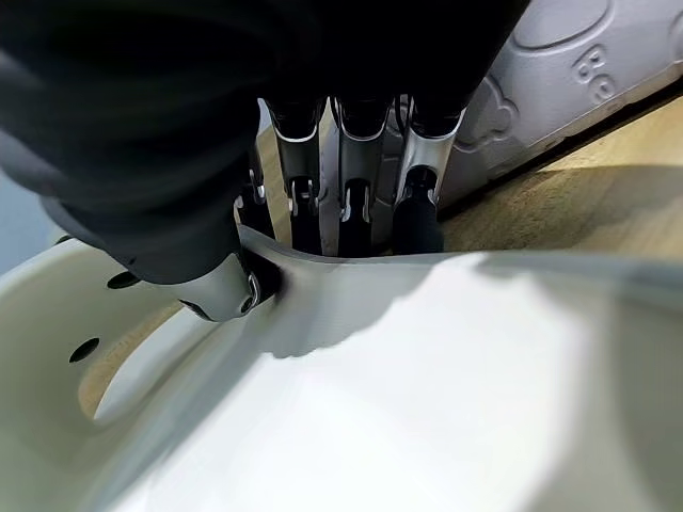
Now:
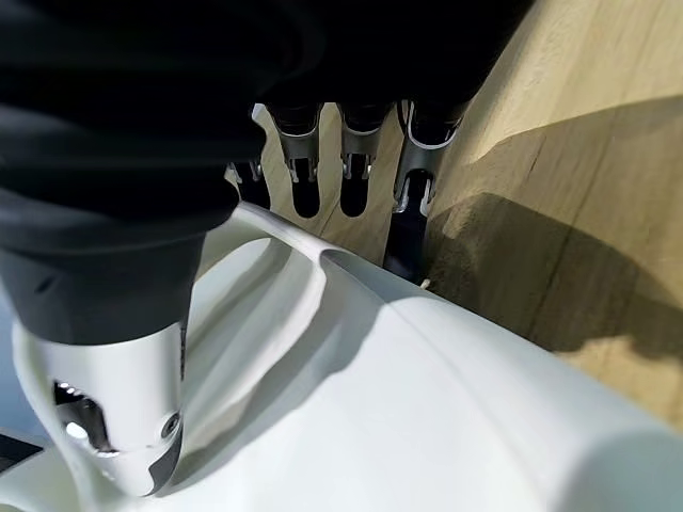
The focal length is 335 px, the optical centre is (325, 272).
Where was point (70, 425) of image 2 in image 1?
moved
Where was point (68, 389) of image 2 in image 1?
moved
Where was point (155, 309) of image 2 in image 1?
on the gripper
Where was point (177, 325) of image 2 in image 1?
on the gripper
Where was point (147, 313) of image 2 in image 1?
on the gripper
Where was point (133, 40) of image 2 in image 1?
on the gripper
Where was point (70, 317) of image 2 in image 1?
on the gripper
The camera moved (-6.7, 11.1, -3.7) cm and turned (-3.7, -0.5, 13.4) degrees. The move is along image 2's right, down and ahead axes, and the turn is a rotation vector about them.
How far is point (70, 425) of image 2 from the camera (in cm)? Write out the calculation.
Match in image 1: it moved, so can't triangulate
Depth ≈ 7.2 cm
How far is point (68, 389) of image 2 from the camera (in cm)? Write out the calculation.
Match in image 1: it moved, so can't triangulate
Depth ≈ 6.9 cm
